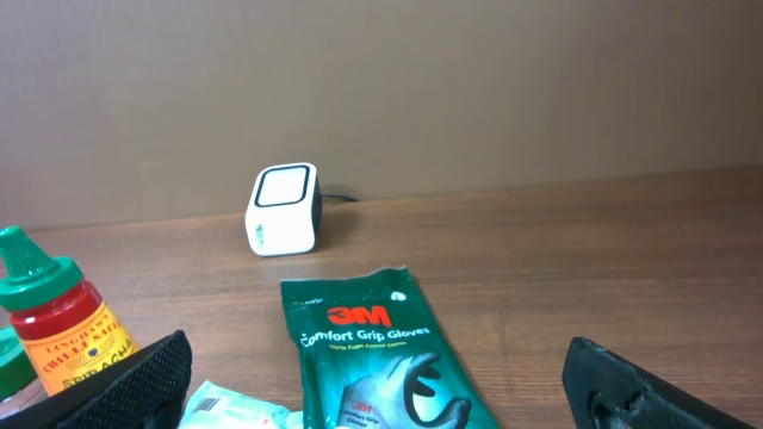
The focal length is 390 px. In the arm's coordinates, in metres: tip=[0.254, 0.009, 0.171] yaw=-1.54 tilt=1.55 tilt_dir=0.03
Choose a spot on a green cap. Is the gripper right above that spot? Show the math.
Green cap: at (43, 275)
Where the gripper would land: below the image
Error right in the image: about -0.205 m
Error up in the image: about 0.117 m
Image right, in the arm's axes = (cos(yaw), sin(yaw)) = (cos(-1.54), sin(-1.54)) = (0.031, -1.000)
Image up, in the arm's axes = (-sin(yaw), cos(yaw)) = (1.000, 0.031)
Move = error right * image right + error up * image up = -0.205 * (0.031, -1.000) + 0.117 * (1.000, 0.031) = (0.111, 0.209) m
Goal = tip + move = (0.254, 0.009) + (0.111, 0.209) = (0.365, 0.218) m
Distance to move = sqrt(0.111^2 + 0.209^2) = 0.237 m
Lined up (within 0.02 m)? 0.237 >= 0.02, so no
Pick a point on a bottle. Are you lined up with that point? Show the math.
Bottle: at (75, 337)
Where the gripper would land: below the image
Error right in the image: about -0.198 m
Error up in the image: about 0.107 m
Image right, in the arm's axes = (cos(yaw), sin(yaw)) = (cos(-1.54), sin(-1.54)) = (0.031, -1.000)
Image up, in the arm's axes = (-sin(yaw), cos(yaw)) = (1.000, 0.031)
Move = error right * image right + error up * image up = -0.198 * (0.031, -1.000) + 0.107 * (1.000, 0.031) = (0.101, 0.201) m
Goal = tip + move = (0.254, 0.009) + (0.101, 0.201) = (0.355, 0.210) m
Distance to move = sqrt(0.101^2 + 0.201^2) = 0.225 m
Lined up (within 0.02 m)? 0.225 >= 0.02, so no
